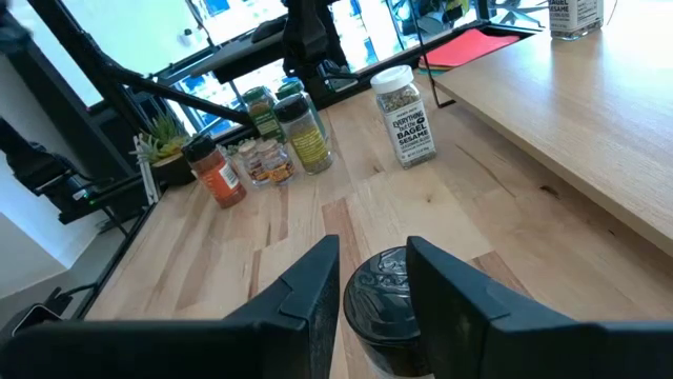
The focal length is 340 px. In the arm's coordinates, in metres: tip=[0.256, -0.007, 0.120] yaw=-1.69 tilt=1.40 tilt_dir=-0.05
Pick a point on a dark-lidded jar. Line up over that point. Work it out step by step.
Dark-lidded jar: pixel (384, 305)
Going straight down, the gripper lands at: (394, 294)
Error right in the picture ≈ -0.005 m
Error up in the picture ≈ -0.004 m
Picture right, in the arm's axes = (cos(yaw), sin(yaw)) = (cos(-1.69), sin(-1.69)) = (-0.119, -0.993)
Picture up, in the arm's axes = (-sin(yaw), cos(yaw)) = (0.993, -0.119)
Move = error right · picture right + error up · picture up = -0.005 · (-0.119, -0.993) + (-0.004) · (0.993, -0.119) = (-0.003, 0.005) m
Goal = tip + move = (0.256, -0.007) + (-0.003, 0.005) = (0.253, -0.002) m
Distance to move = √((-0.003)² + 0.005²) = 0.006 m
Lined up before the move (within 0.02 m)? 0.006 < 0.02, so yes
